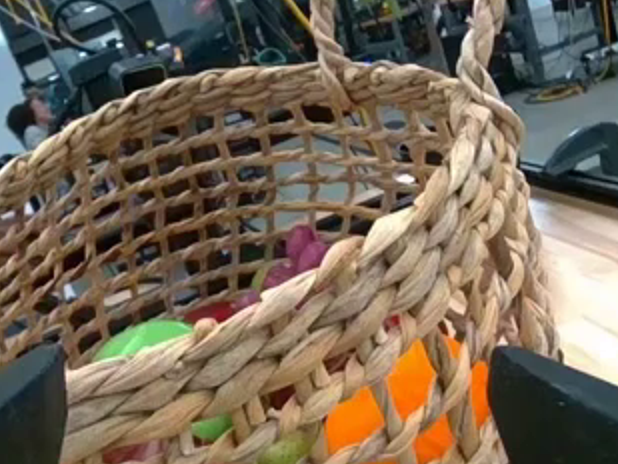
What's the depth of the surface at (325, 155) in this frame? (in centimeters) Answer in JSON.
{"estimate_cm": 39.3}
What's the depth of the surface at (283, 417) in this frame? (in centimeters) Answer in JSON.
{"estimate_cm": 16.1}
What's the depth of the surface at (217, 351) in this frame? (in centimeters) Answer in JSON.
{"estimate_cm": 15.1}
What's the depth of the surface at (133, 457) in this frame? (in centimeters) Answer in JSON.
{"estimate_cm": 15.2}
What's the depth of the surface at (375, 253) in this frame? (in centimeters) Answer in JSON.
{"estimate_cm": 17.2}
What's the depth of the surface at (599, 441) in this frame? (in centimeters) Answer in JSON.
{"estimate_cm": 8.4}
